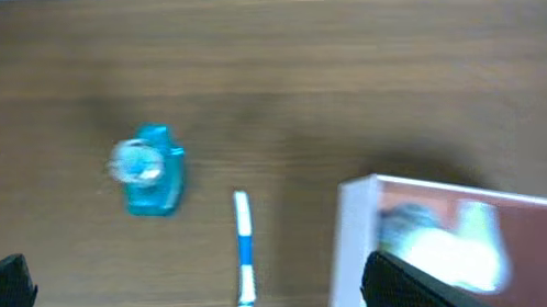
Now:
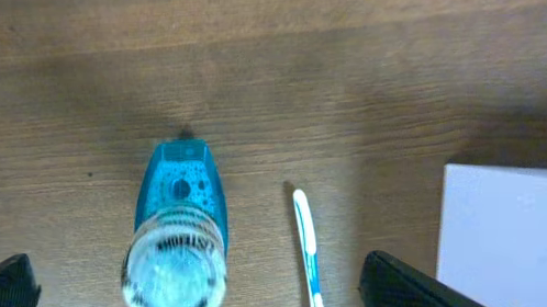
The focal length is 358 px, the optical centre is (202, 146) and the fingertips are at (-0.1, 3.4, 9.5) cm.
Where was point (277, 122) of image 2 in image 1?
[230, 147]
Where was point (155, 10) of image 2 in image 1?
[162, 73]
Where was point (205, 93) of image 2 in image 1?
[185, 126]
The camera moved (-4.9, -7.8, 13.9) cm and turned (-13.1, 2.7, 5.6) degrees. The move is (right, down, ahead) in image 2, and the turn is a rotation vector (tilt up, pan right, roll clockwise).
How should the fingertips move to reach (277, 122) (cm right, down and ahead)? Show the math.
Same point in image 1: (230, 147)
Lens distortion: small
Corrected for the turn = (230, 147) rotated by (13.1, -2.7, -5.6) degrees = (209, 62)
Shift in x = 209 - 277 = -68 px
Pixels from centre = 209 - 202 = 7 px
Depth = (focal length * move right - pixels from centre * move ahead) / shift = (358 * (-4.9) - 7 * 13.9) / (-68) = (-1754.2 - 97.3) / (-68) = -1851.5 / (-68) = 27.2 cm
Right of the camera = (x - centre x) * depth / focal length = (277 - 202) * 27.2 / 358 = 5.7 cm
Down from the camera = (y - centre y) * depth / focal length = (122 - 146) * 27.2 / 358 = -1.8 cm
From the fingertips = (right, down, depth) - fingertips = (5.7, -1.8, 27.2) - (-0.1, 3.4, 9.5) = (5.8, -5.2, 17.7) cm
Between the fingers? no
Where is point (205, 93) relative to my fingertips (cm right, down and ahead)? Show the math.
Same point in image 1: (185, 126)
Lens distortion: small
Corrected for the turn = (185, 126) rotated by (13.1, -2.7, -5.6) degrees = (161, 44)
Shift in y = 44 - 93 = -49 px
Pixels from centre = 44 - 146 = -102 px
Depth = (focal length * move down - pixels from centre * move ahead) / shift = (358 * (-7.8) - (-102) * 13.9) / (-49) = (-2792.4 - (-1417.8)) / (-49) = -1374.6 / (-49) = 28.1 cm
Right of the camera = (x - centre x) * depth / focal length = (205 - 202) * 28.1 / 358 = 0.2 cm
Down from the camera = (y - centre y) * depth / focal length = (93 - 146) * 28.1 / 358 = -4.2 cm
From the fingertips = (right, down, depth) - fingertips = (0.2, -4.2, 28.1) - (-0.1, 3.4, 9.5) = (0.3, -7.6, 18.6) cm
Between the fingers? no
